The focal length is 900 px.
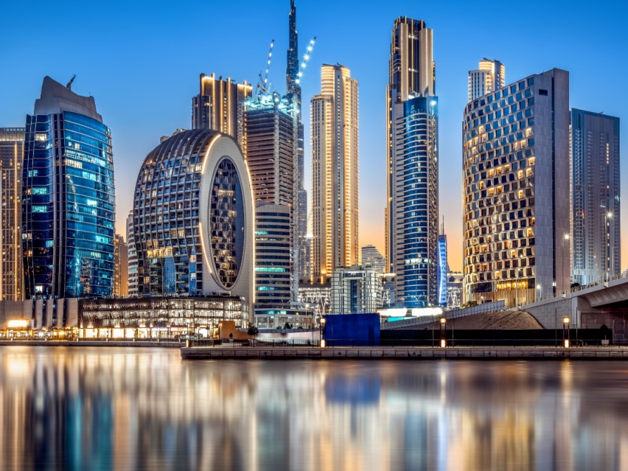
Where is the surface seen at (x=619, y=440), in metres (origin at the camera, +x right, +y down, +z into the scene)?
(8.91, 5.98, 25.65)

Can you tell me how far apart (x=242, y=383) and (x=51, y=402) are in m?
13.6

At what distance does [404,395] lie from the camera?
43.5 metres

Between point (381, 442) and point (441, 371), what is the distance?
40433 mm

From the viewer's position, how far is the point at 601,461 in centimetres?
2220

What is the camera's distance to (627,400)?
38.3 m

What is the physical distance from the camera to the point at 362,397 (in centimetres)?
4219

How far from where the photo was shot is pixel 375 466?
21979 millimetres

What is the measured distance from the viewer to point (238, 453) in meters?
24.5

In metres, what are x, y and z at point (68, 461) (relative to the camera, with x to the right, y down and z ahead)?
(-6.41, 5.93, 23.95)

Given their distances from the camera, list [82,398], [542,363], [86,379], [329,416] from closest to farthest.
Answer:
[329,416], [82,398], [86,379], [542,363]

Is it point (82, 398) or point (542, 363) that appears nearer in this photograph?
point (82, 398)

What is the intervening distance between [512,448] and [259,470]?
7558mm

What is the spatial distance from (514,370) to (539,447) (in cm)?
4203

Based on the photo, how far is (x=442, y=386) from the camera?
49027 mm

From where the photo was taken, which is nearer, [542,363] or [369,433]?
[369,433]

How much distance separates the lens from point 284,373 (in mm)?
65451

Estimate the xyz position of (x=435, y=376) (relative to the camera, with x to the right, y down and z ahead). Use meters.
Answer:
(8.08, 9.38, 59.33)

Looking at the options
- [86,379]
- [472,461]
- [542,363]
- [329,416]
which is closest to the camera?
[472,461]

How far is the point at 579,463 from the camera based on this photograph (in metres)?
22.0

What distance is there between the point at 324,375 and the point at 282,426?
31.0 m

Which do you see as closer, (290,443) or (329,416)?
(290,443)

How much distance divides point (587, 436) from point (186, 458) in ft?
39.8
